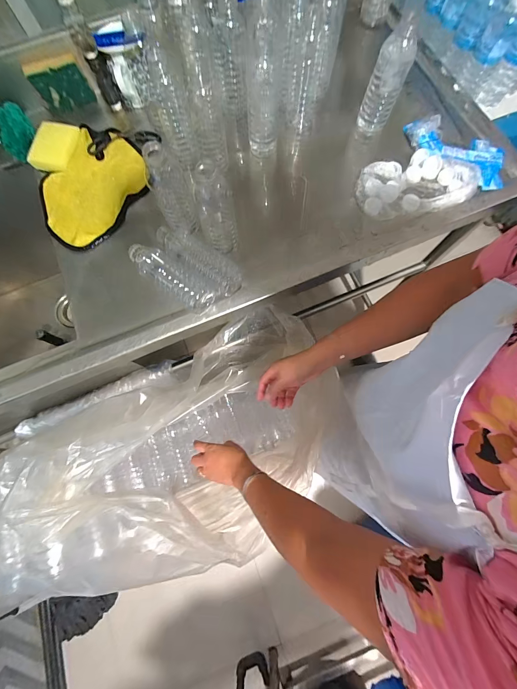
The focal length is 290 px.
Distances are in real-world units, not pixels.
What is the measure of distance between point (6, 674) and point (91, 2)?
86.80 inches

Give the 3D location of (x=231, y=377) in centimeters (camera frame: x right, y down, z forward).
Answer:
(-6.3, 7.7, 67.5)

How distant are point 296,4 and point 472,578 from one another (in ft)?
2.465

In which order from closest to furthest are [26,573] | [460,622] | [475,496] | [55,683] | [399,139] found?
1. [460,622]
2. [475,496]
3. [26,573]
4. [399,139]
5. [55,683]

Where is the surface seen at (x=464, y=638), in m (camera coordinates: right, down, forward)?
(0.114, 0.162, 0.158)

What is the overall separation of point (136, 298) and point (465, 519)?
0.537m

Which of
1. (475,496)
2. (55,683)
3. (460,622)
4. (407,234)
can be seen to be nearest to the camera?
(460,622)

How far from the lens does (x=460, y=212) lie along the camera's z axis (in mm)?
534

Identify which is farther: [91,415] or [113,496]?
[91,415]

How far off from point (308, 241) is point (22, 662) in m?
1.907

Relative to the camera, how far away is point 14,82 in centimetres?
57.0

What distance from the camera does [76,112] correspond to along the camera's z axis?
63.3 centimetres

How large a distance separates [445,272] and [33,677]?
1.983 meters

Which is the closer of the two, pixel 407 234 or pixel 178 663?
pixel 407 234

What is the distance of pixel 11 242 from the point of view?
0.853 m

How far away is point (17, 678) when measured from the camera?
1140mm

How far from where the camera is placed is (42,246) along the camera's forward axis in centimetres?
88.0

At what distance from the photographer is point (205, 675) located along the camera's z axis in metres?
1.115

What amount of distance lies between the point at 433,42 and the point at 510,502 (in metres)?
0.907

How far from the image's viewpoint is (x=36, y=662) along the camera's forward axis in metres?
1.163

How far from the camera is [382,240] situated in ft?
1.716

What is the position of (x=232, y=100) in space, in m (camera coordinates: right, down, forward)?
(-0.053, -0.497, 0.584)
